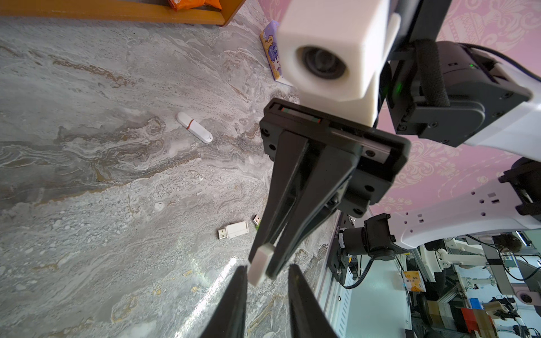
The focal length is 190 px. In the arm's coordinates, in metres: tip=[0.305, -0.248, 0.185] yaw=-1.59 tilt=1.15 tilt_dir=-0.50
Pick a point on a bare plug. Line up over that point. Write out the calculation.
Bare plug: pixel (234, 230)
Where the gripper would land: (257, 273)
Error right in the picture ≈ 0.097 m, ignoring height (the point only appears left of the landing spot because of the viewpoint)
Error up in the picture ≈ 0.052 m
Picture right, in the arm's axes = (cos(yaw), sin(yaw)) = (cos(-1.59), sin(-1.59)) = (-0.019, -1.000)
Picture up, in the arm's axes = (-sin(yaw), cos(yaw)) = (1.000, -0.019)
Move = error right × picture right + error up × picture up = 0.097 × (-0.019, -1.000) + 0.052 × (1.000, -0.019) = (0.050, -0.098) m
New position = tip + move = (0.305, -0.248) + (0.050, -0.098) = (0.355, -0.346) m
Distance to move = √(0.050² + (-0.098)²) = 0.110 m
Lined up to begin with (within 0.02 m)? 0.110 ≥ 0.02, so no
